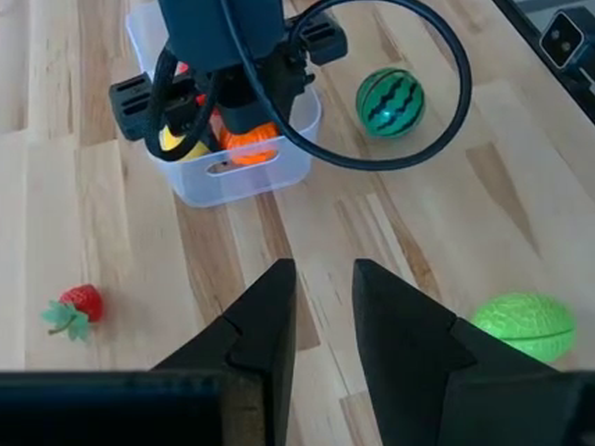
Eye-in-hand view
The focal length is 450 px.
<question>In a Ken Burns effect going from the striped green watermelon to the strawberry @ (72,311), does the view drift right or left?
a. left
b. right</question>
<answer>a</answer>
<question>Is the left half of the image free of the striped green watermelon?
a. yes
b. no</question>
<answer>a</answer>
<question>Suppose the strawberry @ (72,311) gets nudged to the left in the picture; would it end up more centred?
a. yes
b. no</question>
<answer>b</answer>
